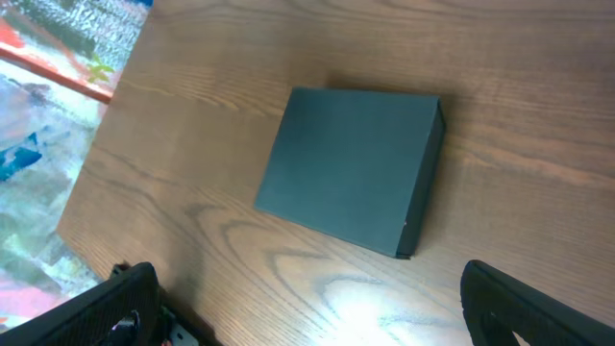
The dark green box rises 9cm from the table.
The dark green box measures 21cm across.
